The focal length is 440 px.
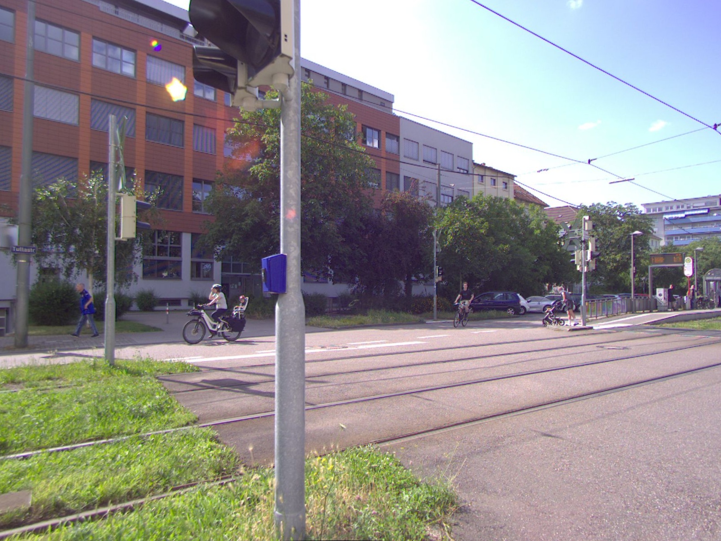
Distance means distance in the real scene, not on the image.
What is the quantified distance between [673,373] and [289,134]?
7.93 metres

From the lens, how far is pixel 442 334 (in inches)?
557

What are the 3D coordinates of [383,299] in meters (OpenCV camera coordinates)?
(1.60, 1.93, 31.17)

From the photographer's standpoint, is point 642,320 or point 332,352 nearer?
point 332,352

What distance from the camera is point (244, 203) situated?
2198 centimetres

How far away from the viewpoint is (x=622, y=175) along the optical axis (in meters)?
26.8

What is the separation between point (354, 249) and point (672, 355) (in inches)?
750

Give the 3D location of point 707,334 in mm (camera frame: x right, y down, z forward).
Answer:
(10905, 1928, 14493)

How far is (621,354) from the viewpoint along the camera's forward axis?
1009 cm

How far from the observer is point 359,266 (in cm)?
2959

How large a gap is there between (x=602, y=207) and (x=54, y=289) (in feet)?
199

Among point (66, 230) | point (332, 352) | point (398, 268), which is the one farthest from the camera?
point (398, 268)

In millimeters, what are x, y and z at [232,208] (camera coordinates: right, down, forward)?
(-6787, -3160, 23199)

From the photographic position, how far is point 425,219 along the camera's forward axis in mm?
33462

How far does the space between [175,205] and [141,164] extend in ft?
12.2

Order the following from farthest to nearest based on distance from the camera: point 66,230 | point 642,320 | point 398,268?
point 398,268, point 642,320, point 66,230

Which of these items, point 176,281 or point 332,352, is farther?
point 176,281

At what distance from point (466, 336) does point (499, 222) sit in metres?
32.0

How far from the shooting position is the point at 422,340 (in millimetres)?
12106

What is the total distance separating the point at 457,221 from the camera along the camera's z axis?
2676 centimetres

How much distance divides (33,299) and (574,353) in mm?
19224

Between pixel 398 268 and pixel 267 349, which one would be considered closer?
pixel 267 349

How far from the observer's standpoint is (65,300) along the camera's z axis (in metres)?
18.0
